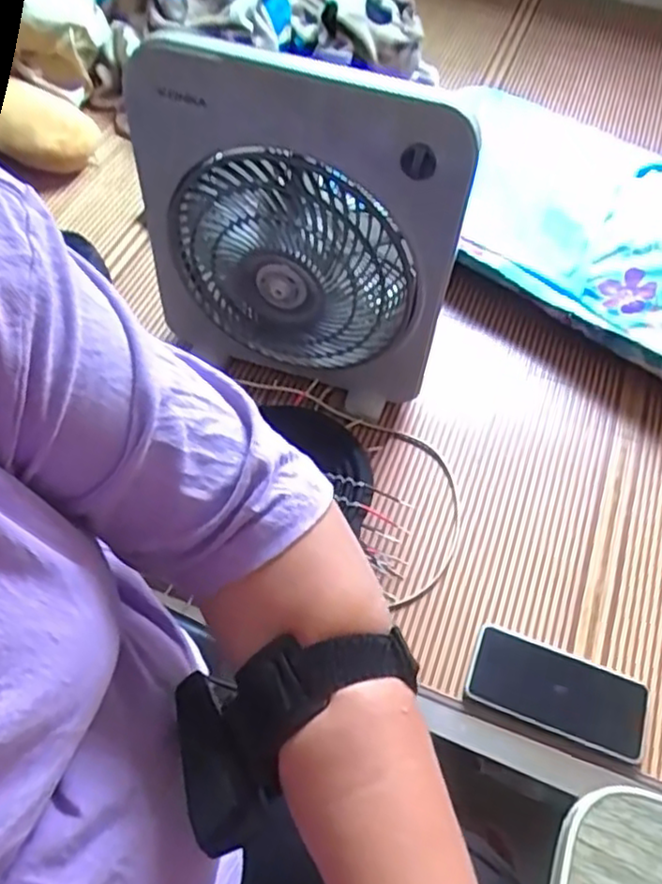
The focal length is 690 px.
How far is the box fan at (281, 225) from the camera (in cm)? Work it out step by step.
Edge pixels: (123, 96), (474, 179)
Physical size parallel to the image plane: about 36.7 cm
Size in pixels = sqrt((474 - 123)^2 + (179 - 96)^2) = 361 px
Distance = focal length * physical size / size in pixels = 690 * 36.7 / 361 = 70.1 cm
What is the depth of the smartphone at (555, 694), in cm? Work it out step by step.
Edge pixels: (472, 660), (645, 728)
Physical size parallel to the image plane: about 17.6 cm
Size in pixels = sqrt((645 - 472)^2 + (728 - 660)^2) = 186 px
Distance = focal length * physical size / size in pixels = 690 * 17.6 / 186 = 65.3 cm
